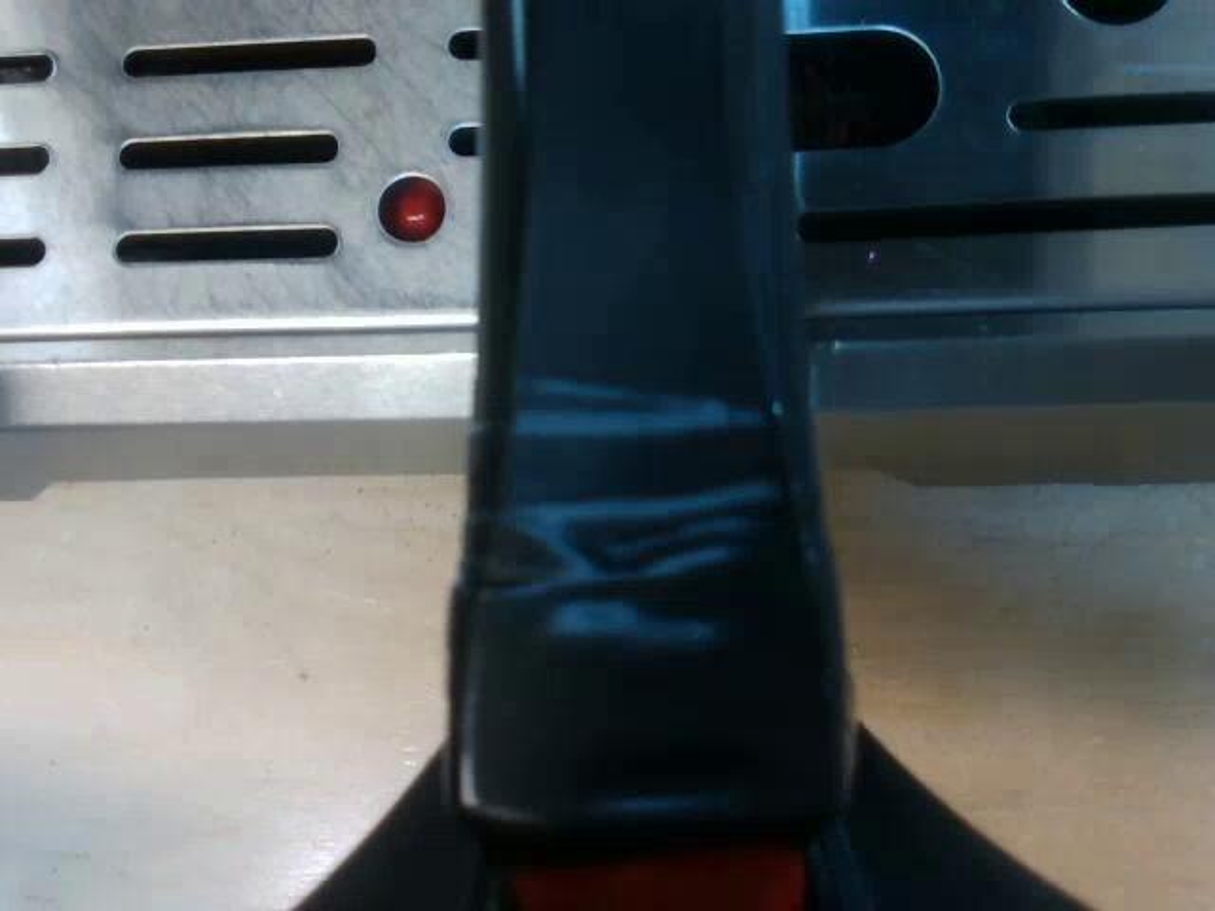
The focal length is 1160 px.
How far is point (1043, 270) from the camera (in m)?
0.176
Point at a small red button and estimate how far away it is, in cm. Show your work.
Position in the image: (411, 204)
Edges: (412, 175), (412, 241)
Span in the image = 241 - 175 = 66 px
Physical span ≈ 1.1 cm
Depth = focal length × physical span / span in the image = 1160 × 1.1 / 66 = 19.3 cm
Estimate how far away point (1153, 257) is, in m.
0.175
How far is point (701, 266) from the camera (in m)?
0.085
